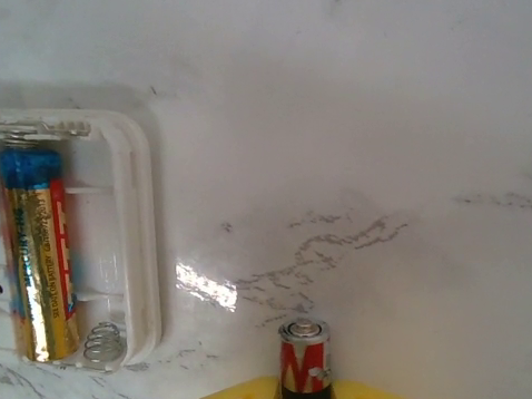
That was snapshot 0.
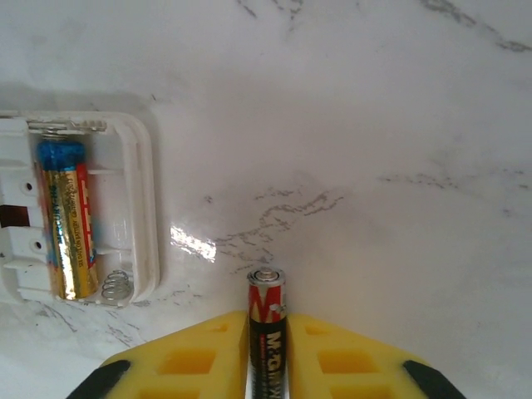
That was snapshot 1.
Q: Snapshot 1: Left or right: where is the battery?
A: left
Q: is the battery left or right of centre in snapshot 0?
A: left
